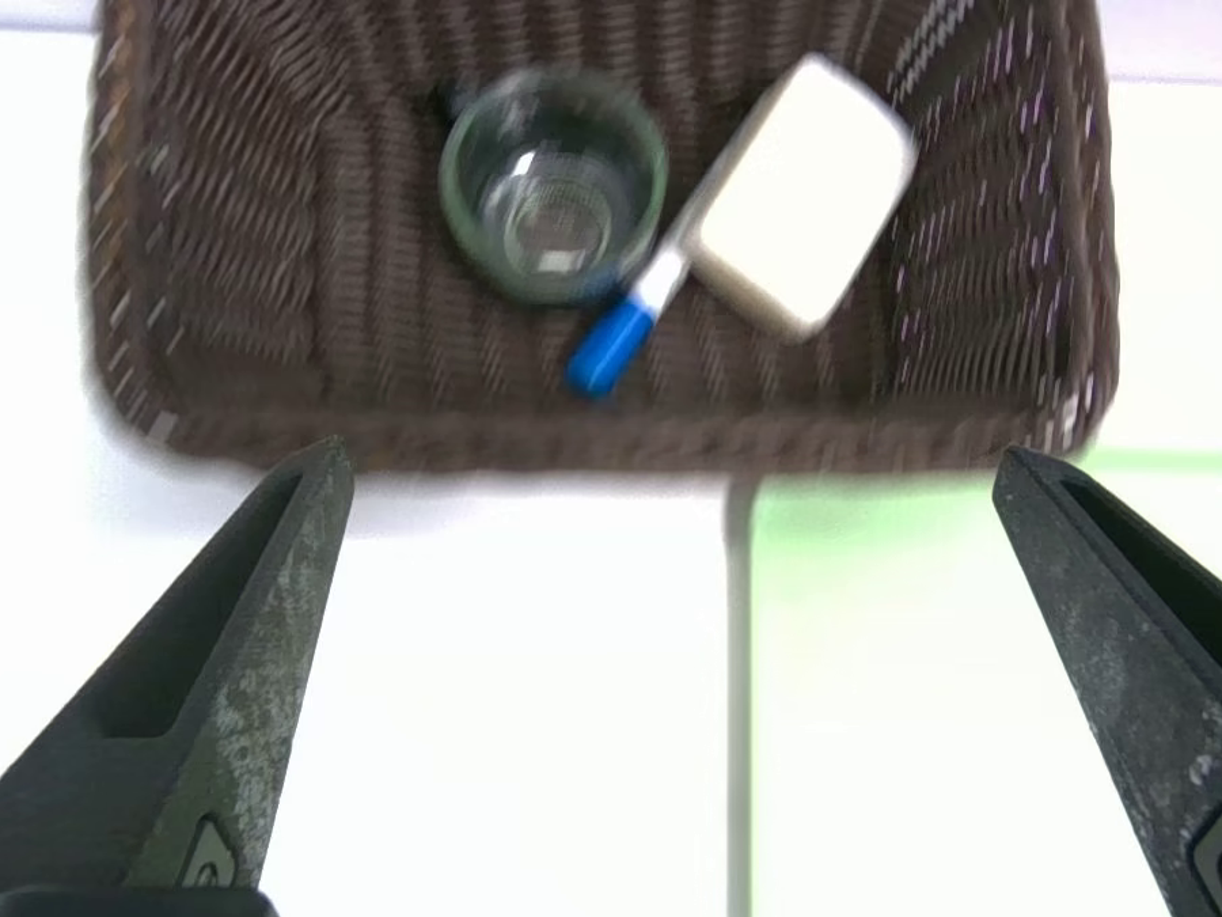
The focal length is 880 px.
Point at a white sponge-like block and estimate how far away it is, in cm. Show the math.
Location: (796, 197)
Edges: (731, 305), (870, 91)
Apparent size = sqrt((870 - 731)^2 + (305 - 91)^2) = 255 px
Physical size: about 9.6 cm
Distance = focal length * physical size / apparent size = 880 * 9.6 / 255 = 33.1 cm
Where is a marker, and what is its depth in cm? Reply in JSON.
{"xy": [626, 314], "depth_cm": 33.2}
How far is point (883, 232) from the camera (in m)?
0.356
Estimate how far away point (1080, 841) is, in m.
0.327
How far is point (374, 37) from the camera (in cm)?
32.9
